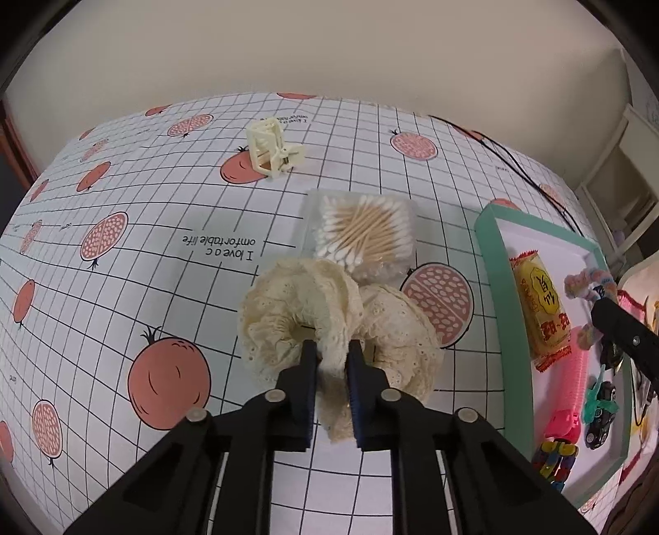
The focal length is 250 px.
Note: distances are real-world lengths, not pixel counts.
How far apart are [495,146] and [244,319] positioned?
456mm

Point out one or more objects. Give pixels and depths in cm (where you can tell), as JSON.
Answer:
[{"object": "cream lace scrunchie", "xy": [297, 301]}, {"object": "cream hair clip", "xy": [272, 150], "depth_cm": 19.3}, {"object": "yellow snack packet", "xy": [540, 305], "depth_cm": 14.6}]

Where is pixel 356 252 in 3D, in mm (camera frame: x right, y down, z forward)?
(18, -19, 159)

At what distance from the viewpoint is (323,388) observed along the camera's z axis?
10.4 centimetres

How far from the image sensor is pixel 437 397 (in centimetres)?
14.1

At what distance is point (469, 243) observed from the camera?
0.203 m

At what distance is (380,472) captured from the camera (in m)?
0.118

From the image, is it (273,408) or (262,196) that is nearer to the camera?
(273,408)

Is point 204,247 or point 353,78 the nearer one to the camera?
point 204,247

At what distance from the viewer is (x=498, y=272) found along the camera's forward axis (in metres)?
0.170

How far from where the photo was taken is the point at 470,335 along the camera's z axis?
16.2 centimetres

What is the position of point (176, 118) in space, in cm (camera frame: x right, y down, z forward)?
(-25.8, -28.1, 30.4)

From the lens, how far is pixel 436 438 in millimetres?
62

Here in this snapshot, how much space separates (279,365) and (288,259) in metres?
0.054

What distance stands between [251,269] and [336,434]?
0.124 m

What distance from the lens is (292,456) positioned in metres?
0.121

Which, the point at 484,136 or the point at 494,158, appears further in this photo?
the point at 484,136

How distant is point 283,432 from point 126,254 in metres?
0.216
